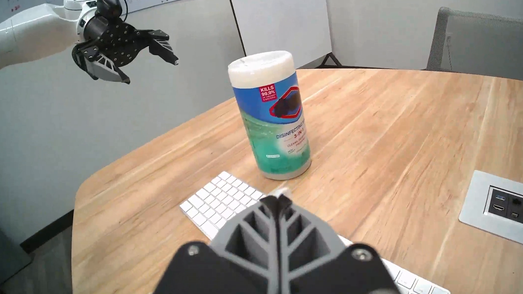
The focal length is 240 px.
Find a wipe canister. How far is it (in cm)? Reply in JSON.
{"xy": [262, 79], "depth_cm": 34.5}
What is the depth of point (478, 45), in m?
0.75
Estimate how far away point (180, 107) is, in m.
2.00
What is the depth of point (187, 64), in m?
1.95
